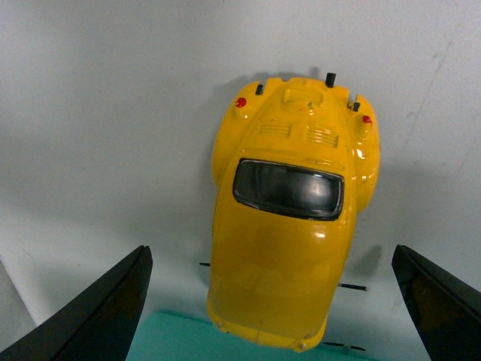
Query: Please estimate the fingertips' distance from the yellow beetle toy.
Result: Approx. 29 mm.
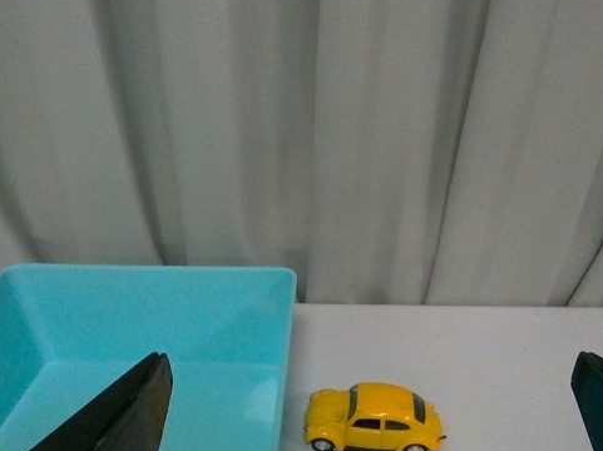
Query: Please estimate the fingertips' distance from the yellow beetle toy at (371, 420).
Result: Approx. 284 mm.
